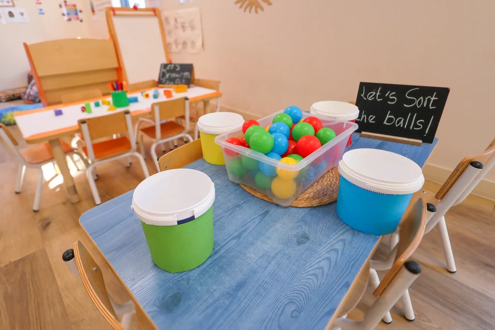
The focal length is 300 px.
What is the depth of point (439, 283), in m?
1.238
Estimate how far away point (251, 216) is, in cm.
79.1
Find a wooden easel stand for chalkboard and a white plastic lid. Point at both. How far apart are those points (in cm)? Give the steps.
Wooden easel stand for chalkboard: pixel (391, 138), depth ≈ 116.5 cm
White plastic lid: pixel (381, 171), depth ≈ 77.0 cm
Difference across the image ≈ 24.4 cm
Depth difference = 116.5 − 77.0 = 39.5 cm
Straight-line distance = √(difference across the image² + depth difference²) = √(24.4² + 39.5²) = 46.4 cm
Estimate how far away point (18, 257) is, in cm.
145.4
